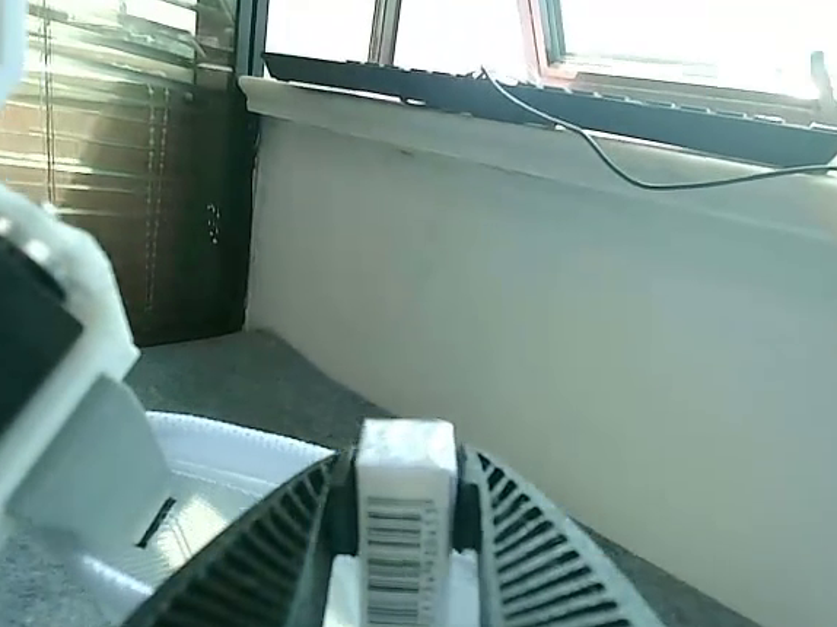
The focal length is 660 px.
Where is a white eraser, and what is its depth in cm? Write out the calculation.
Position in the image: (403, 518)
Edges: (357, 527), (452, 527)
Apparent span = 452 - 357 = 95 px
Physical span: about 1.7 cm
Distance = focal length * physical span / apparent span = 660 * 1.7 / 95 = 11.8 cm
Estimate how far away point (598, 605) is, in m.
0.09
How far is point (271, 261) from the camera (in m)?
0.66
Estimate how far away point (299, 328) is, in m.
0.65
